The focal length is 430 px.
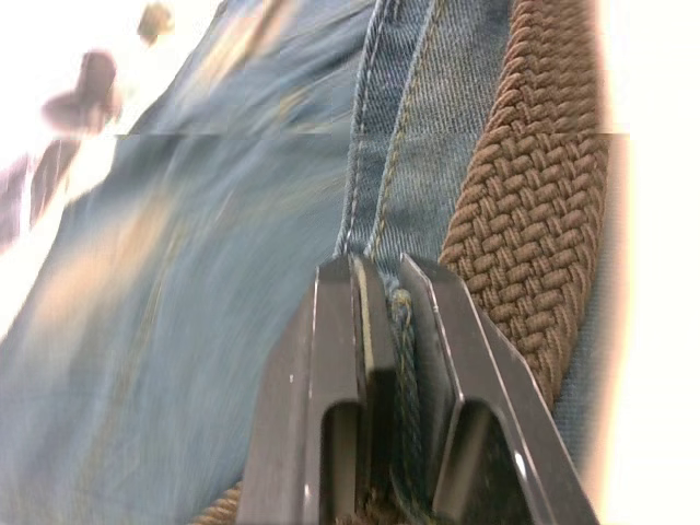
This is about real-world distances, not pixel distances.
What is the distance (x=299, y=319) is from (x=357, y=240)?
0.046 metres

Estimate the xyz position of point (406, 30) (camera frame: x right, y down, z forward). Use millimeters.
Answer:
(17, -68, 127)

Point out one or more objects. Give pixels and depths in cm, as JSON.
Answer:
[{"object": "belt", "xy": [526, 218], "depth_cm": 9.0}]

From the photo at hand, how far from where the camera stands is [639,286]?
87 millimetres

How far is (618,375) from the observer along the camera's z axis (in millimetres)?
83

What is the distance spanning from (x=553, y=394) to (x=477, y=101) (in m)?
0.075

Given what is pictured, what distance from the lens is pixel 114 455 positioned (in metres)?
0.132

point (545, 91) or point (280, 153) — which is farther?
point (280, 153)

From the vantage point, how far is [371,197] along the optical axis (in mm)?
112

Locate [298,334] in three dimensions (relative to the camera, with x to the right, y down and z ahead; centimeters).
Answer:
(-0.8, 1.1, 6.4)

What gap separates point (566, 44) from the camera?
10.6 centimetres

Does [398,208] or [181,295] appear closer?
[398,208]

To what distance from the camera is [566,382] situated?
0.280 feet

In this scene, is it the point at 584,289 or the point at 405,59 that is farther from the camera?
the point at 405,59

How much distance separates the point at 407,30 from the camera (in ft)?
0.415

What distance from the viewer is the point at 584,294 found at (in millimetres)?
86

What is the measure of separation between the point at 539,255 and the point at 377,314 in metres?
0.041

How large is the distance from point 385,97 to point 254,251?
60 mm
